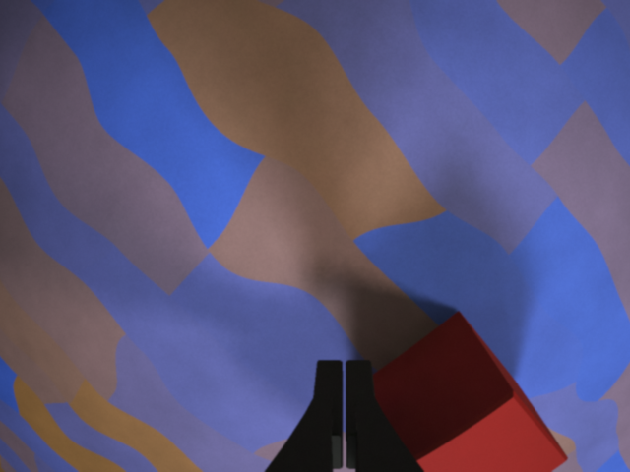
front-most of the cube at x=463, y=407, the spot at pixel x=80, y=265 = the cube at x=463, y=407
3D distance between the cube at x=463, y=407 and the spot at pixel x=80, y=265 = 147mm
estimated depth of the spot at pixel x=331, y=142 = 112mm
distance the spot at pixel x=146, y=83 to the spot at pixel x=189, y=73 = 17mm
